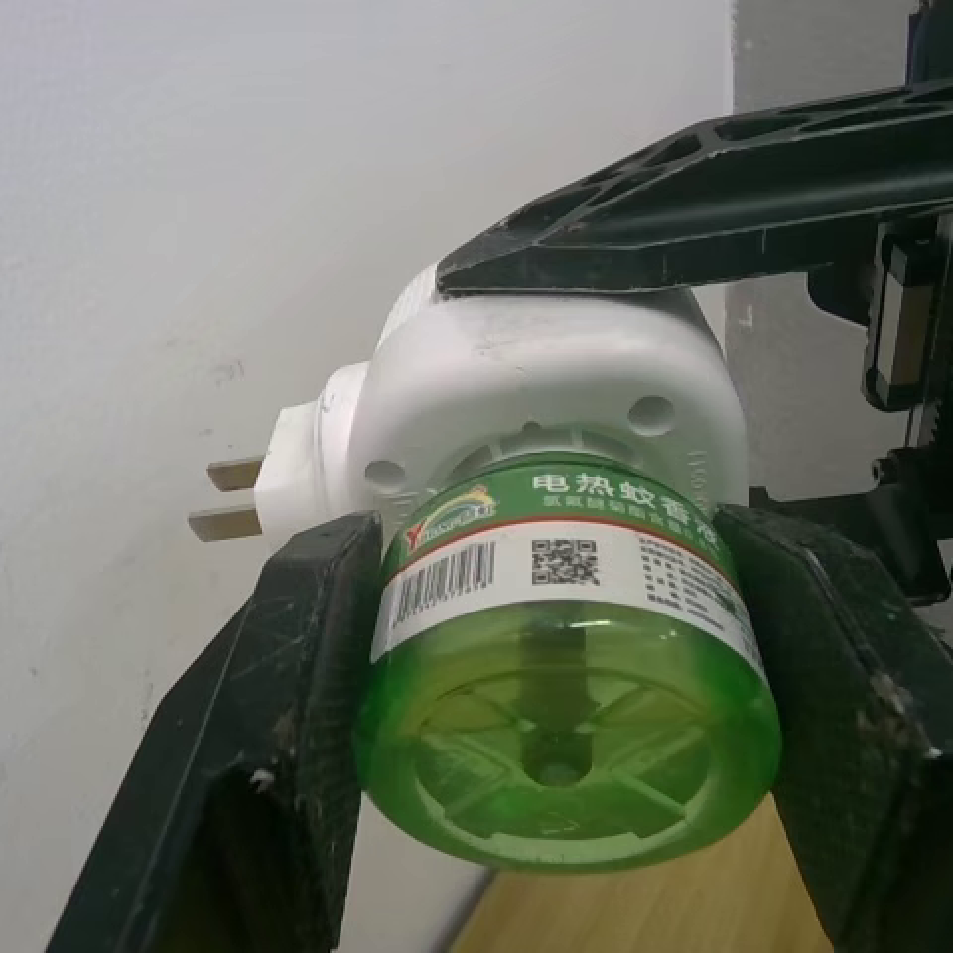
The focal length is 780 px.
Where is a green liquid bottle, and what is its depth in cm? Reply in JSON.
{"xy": [570, 709], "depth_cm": 7.0}
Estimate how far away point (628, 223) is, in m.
0.10
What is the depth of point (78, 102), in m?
0.24
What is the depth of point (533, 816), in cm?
7.8
